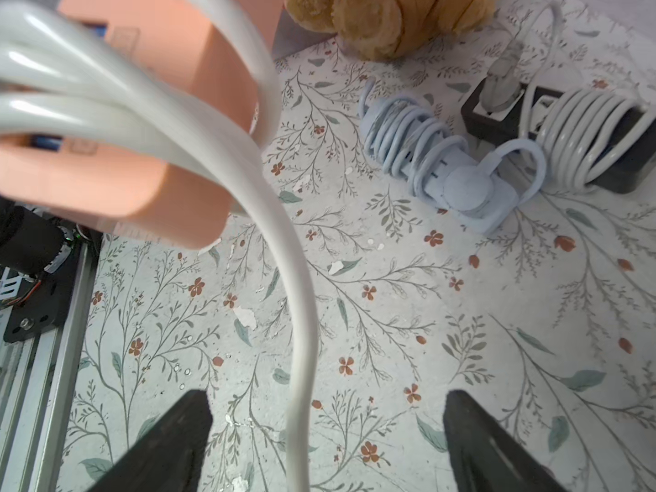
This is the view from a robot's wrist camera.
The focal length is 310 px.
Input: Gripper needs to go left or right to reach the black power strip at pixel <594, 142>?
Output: right
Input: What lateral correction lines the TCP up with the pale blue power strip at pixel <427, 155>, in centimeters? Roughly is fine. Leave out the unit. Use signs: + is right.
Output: 9
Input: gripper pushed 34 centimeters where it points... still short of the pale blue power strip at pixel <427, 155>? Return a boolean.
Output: false
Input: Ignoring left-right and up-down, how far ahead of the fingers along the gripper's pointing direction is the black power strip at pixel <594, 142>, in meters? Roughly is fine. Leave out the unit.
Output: 0.18
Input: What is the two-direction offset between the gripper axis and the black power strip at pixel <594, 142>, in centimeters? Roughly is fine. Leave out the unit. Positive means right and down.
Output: (21, -4)
